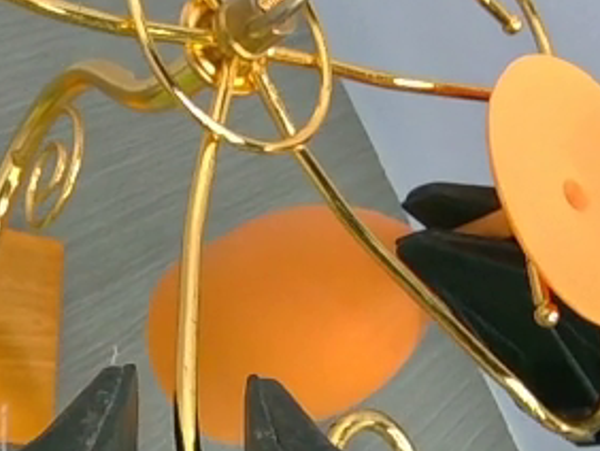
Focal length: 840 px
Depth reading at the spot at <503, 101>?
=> 21.4 cm
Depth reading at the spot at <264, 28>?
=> 17.8 cm
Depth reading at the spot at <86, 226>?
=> 51.7 cm
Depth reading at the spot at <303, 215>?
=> 29.3 cm
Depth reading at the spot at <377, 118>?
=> 76.1 cm
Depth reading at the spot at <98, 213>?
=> 52.6 cm
